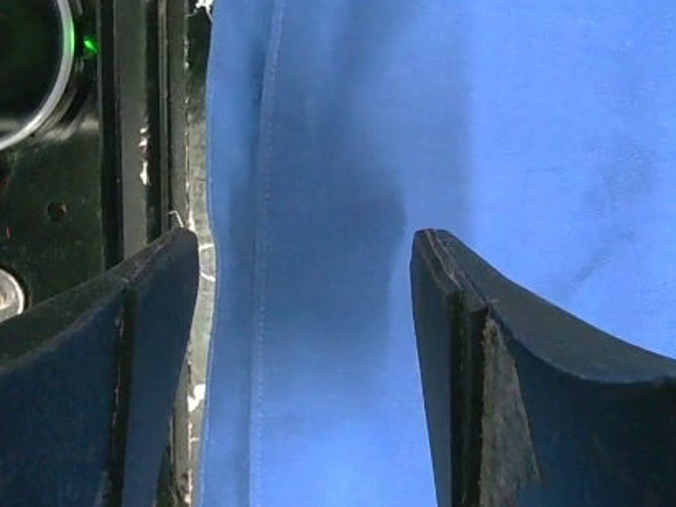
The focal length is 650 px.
**Question:** Is the blue cloth wrap at (551, 13) sitting left or right of the fingertips? Tell me briefly.
**Answer:** With the gripper as reference, the blue cloth wrap at (551, 13) sits to the right.

**Question:** Going 10cm along the direction the fingers point: short of the blue cloth wrap at (551, 13) still? Write 1 for yes and 0 for no.
**Answer:** 0

